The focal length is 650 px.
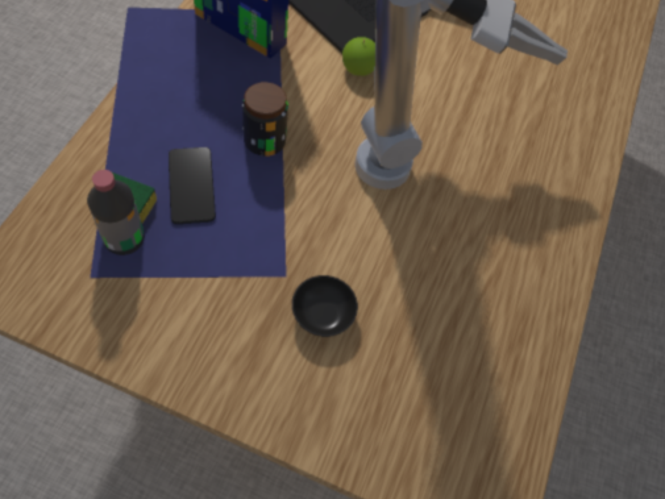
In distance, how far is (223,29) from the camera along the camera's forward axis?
1339mm

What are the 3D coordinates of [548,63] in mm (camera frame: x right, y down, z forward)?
(457, -393, 1386)

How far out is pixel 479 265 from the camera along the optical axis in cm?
112.9

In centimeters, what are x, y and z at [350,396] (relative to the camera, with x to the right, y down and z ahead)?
(2.8, 22.5, 99.3)

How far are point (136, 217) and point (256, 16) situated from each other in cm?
48.8

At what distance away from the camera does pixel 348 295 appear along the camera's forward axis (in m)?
1.052

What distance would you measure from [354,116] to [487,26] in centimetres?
30.9

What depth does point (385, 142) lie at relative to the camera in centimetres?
108.6

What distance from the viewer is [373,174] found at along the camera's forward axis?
3.799ft

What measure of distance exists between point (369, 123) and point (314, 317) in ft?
1.134

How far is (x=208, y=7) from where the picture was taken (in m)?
1.314

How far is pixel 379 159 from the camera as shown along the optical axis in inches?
43.55

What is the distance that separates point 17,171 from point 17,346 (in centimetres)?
54.8

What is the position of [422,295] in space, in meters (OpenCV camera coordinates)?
(0.149, 0.077, 1.089)

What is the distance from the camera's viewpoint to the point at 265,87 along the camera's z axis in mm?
1121

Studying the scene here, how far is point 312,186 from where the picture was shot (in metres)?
1.175
